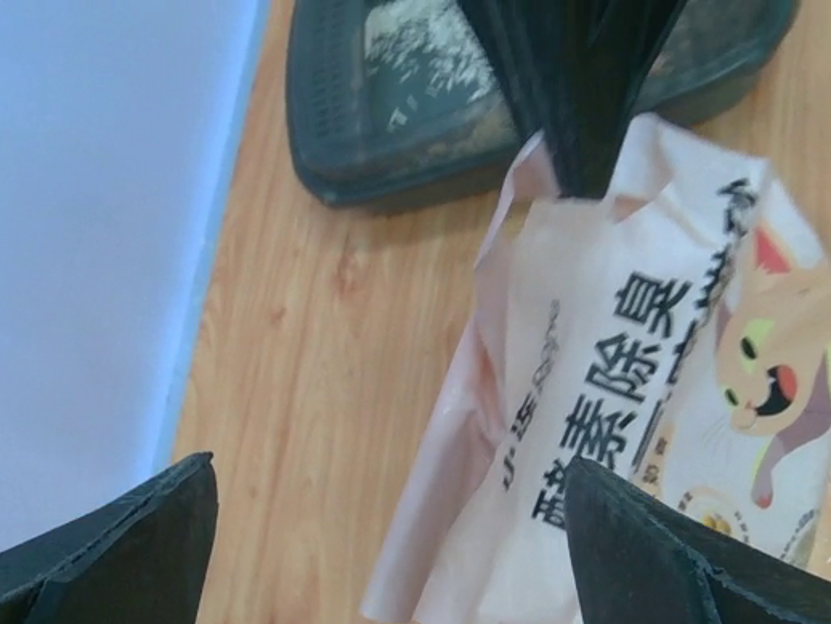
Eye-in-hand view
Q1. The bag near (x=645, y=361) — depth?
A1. 253mm.

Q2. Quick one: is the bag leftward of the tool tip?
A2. Nope.

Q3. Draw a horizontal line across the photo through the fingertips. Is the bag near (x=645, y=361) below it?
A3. Nope.

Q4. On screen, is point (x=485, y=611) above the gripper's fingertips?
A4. Nope.

